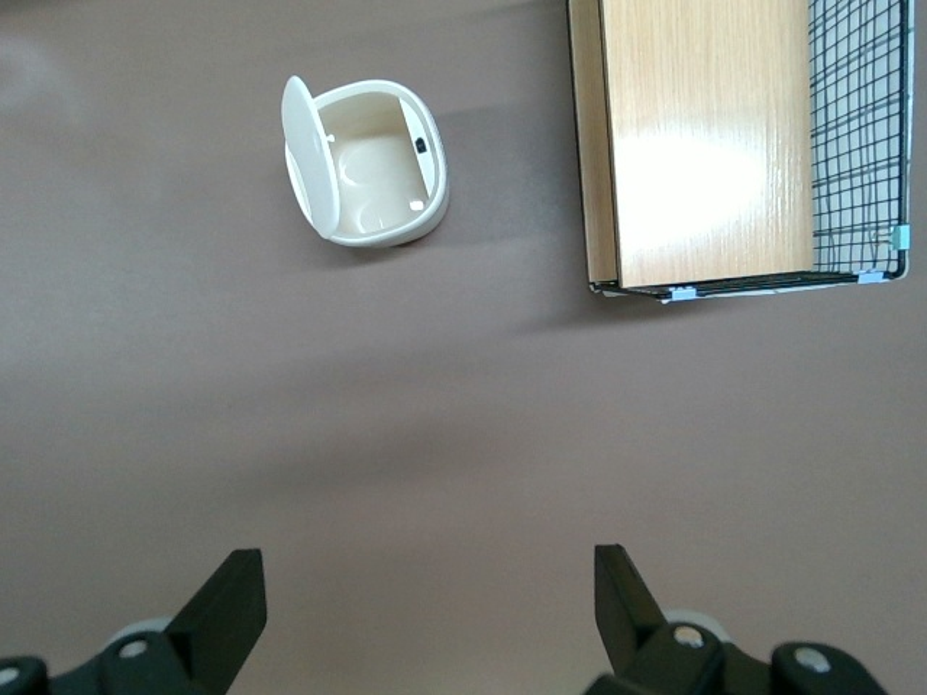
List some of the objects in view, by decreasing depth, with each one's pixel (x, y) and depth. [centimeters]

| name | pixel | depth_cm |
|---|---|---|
| white plastic trash bin | [365, 161] | 59.7 |
| light wooden board | [707, 102] | 42.9 |
| black wire basket | [862, 51] | 37.3 |

